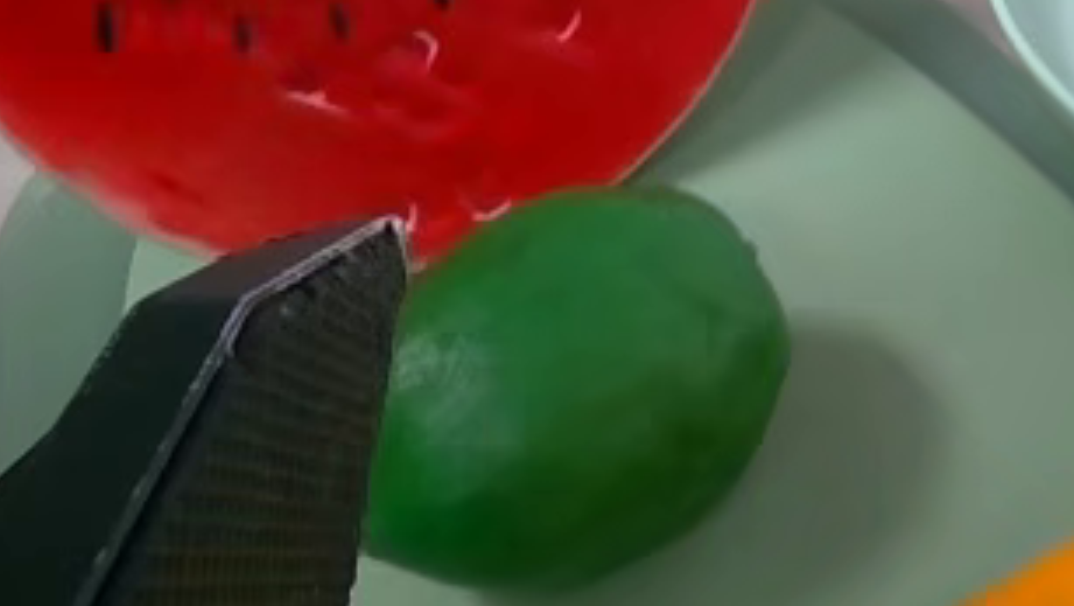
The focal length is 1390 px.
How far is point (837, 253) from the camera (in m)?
0.260
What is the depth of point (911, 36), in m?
0.302
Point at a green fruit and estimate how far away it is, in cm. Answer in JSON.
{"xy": [589, 373], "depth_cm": 18.5}
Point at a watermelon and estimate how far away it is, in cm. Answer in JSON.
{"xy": [439, 26], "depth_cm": 24.9}
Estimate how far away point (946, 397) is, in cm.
23.1
